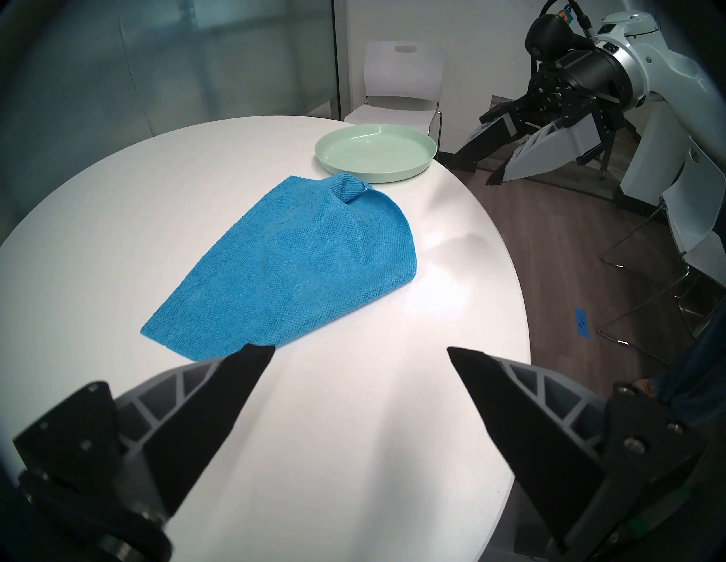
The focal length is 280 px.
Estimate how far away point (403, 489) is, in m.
0.147
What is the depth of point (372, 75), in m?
1.482
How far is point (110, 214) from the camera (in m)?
0.354
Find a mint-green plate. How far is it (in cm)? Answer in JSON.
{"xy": [376, 153], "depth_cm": 43.4}
